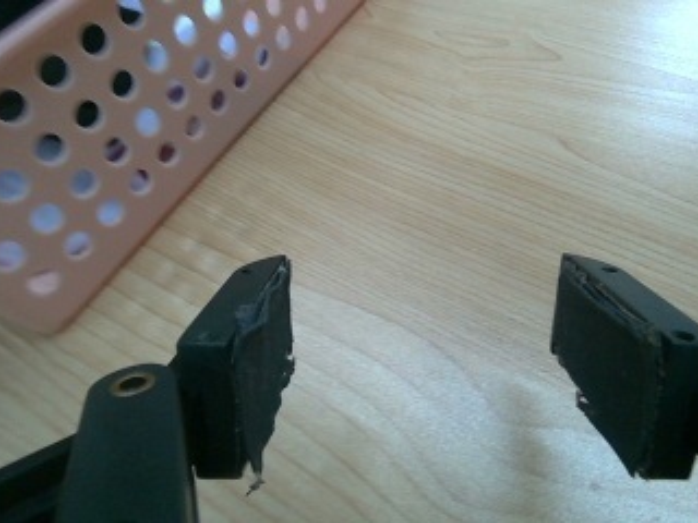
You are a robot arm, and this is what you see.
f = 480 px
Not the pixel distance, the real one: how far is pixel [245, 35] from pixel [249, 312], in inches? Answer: approximately 5.9 in
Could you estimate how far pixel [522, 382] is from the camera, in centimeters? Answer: approximately 13.6 cm
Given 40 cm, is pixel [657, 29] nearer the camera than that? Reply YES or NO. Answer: YES
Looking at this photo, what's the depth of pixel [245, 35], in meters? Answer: approximately 0.190 m
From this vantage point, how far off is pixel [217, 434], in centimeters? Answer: approximately 7.2 cm
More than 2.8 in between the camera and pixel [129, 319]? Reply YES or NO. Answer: YES
